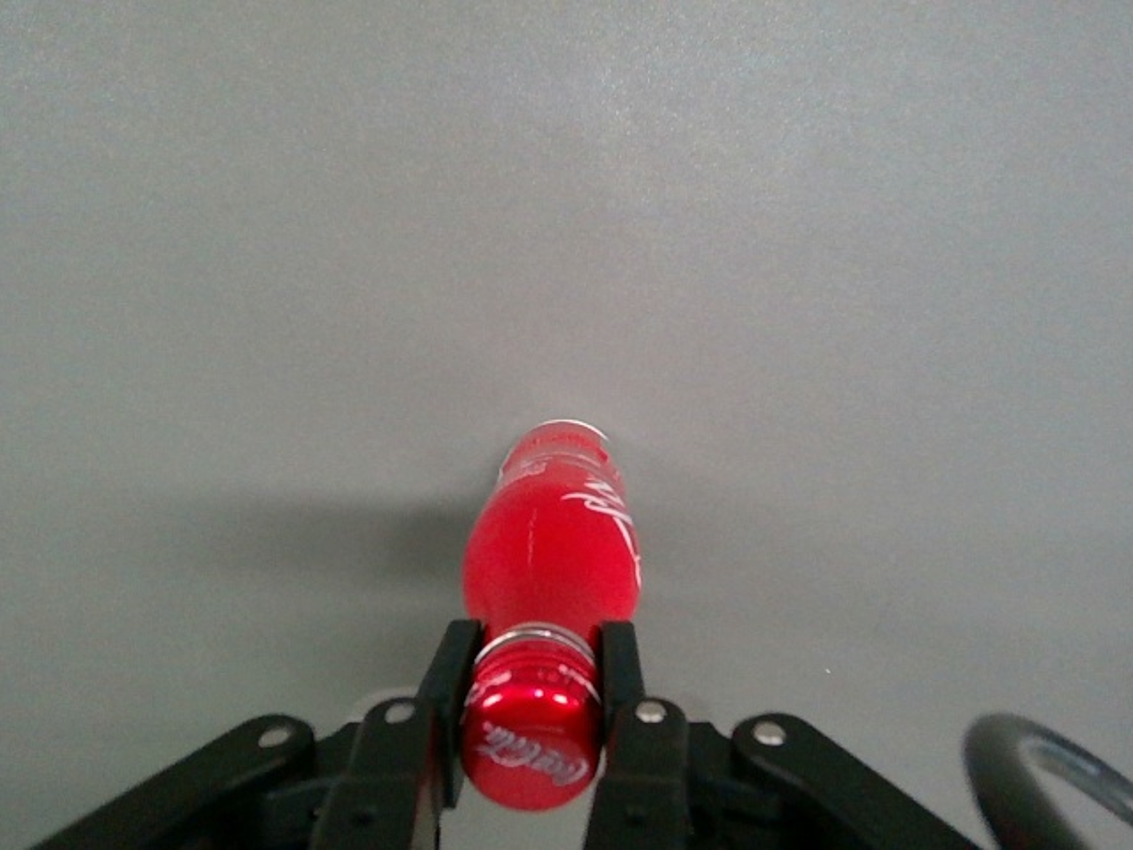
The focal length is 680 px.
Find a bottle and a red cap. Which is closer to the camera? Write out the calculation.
Bottle: pixel (553, 565), depth ≈ 16.3 cm
Red cap: pixel (533, 709), depth ≈ 11.7 cm
Depths: 11.7 < 16.3
Answer: red cap
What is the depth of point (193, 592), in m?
0.30
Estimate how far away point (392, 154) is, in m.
0.27
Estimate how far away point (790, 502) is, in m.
0.31
